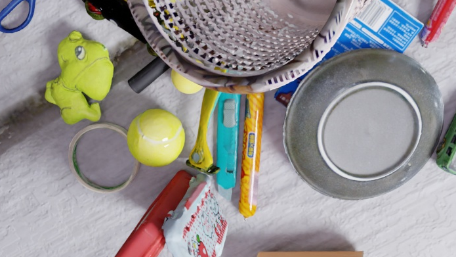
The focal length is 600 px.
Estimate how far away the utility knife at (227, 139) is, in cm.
69.5
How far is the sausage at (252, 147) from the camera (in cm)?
69.3
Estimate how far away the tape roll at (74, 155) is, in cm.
72.0
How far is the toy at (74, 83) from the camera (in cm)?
69.3
